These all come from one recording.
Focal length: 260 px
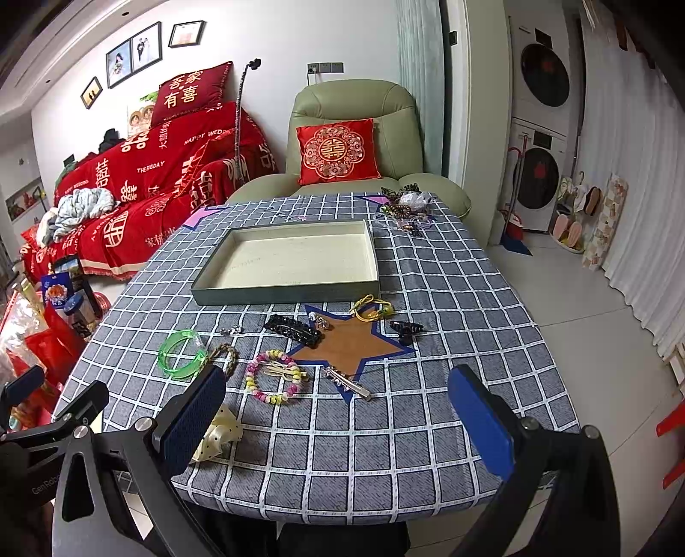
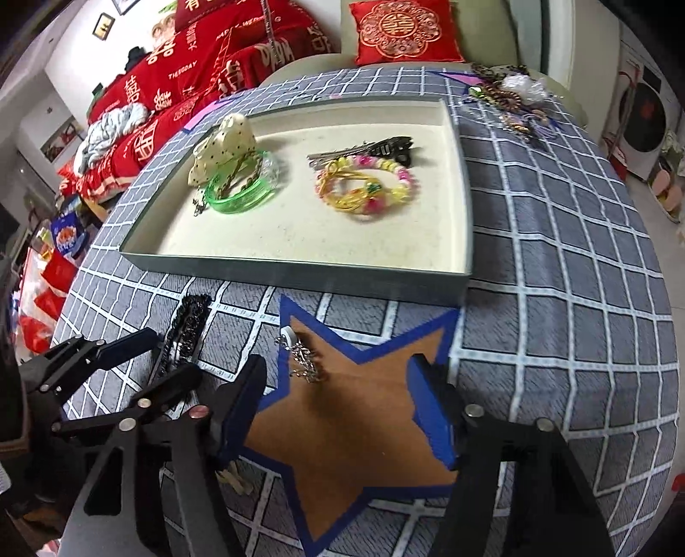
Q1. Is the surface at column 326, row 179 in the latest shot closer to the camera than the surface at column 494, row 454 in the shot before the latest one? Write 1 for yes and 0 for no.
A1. 0

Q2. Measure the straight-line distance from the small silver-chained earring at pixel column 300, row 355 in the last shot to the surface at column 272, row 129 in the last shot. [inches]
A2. 10.7 inches

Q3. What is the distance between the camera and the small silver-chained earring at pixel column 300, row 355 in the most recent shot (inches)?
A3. 5.6 inches

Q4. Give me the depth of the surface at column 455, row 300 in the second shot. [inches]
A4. 5.1 inches

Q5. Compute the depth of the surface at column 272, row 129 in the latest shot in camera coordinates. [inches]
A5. 10.6 inches

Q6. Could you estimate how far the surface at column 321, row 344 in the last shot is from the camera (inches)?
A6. 5.7 inches

